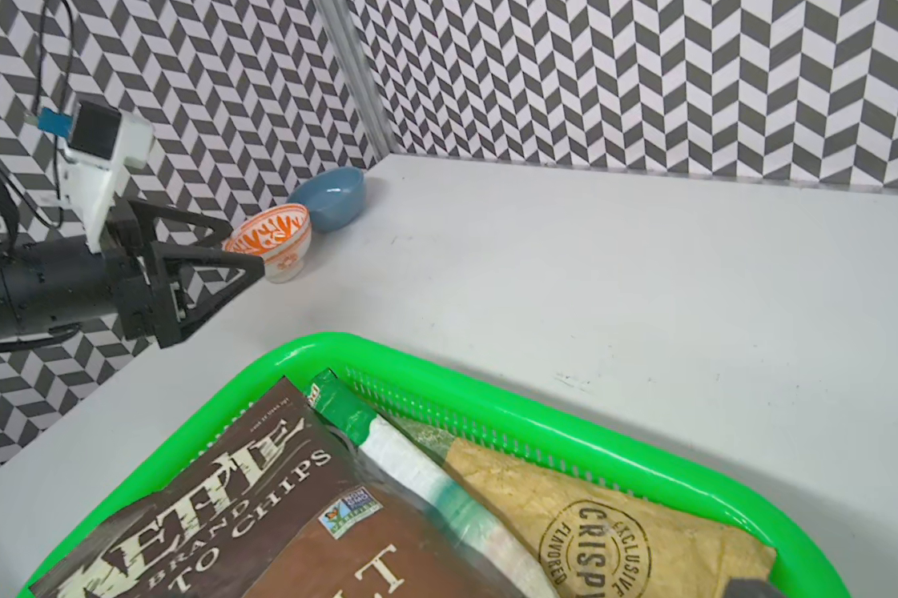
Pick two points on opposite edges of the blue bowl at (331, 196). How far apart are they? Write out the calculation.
Actual size ≈ 8.4 cm
Edges: (309, 212), (366, 181)
Apparent size = √((366 − 309)² + (212 − 181)²) = 65 px
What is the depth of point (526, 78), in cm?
64.5
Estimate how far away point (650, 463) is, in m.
0.245
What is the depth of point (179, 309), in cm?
39.3
